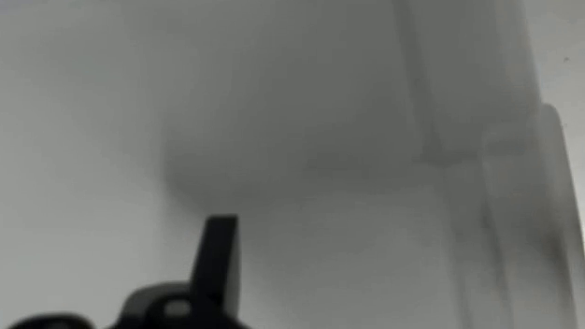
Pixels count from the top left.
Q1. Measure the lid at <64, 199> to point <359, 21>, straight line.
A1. Roughly 8.7 cm

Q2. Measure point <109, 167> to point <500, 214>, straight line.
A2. Roughly 9.5 cm

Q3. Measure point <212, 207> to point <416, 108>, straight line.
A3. Roughly 5.5 cm

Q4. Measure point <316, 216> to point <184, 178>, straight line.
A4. Roughly 3.4 cm

